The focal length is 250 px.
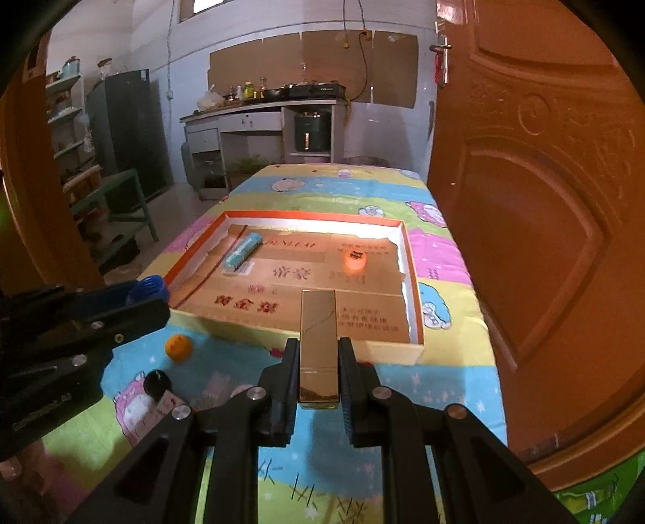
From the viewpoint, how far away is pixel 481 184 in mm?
496

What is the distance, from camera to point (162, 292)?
0.126 meters

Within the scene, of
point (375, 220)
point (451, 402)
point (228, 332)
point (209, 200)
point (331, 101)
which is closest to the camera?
point (451, 402)

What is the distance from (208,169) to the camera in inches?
68.76

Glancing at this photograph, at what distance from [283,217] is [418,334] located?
0.278 m

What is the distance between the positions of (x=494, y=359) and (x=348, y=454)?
18.4cm

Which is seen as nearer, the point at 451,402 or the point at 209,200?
the point at 451,402

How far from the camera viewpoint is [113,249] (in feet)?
3.757

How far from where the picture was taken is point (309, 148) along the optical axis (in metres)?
1.508

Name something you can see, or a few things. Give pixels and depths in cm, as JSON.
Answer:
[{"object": "rectangular gold bar", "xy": [319, 343], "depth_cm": 11.3}, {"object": "shallow orange-rimmed cardboard box", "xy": [411, 283], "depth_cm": 26.9}]

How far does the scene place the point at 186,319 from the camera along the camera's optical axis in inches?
8.97

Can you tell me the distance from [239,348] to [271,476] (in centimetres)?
12.9

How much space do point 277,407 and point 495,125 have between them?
2.164 ft

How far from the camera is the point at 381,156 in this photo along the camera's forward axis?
177.0cm

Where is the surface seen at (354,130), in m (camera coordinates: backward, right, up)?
(-1.684, 0.275, 1.192)

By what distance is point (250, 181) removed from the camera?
2.058ft

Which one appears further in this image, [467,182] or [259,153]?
[259,153]

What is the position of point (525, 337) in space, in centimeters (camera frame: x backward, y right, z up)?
(-39.0, 44.6, -12.1)
